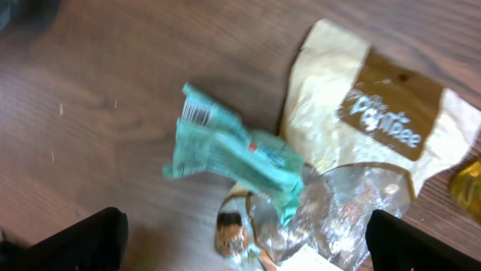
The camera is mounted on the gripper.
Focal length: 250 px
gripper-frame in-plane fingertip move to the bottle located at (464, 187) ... Right 0.180 m / down 0.050 m
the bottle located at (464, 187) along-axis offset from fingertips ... 0.085 m
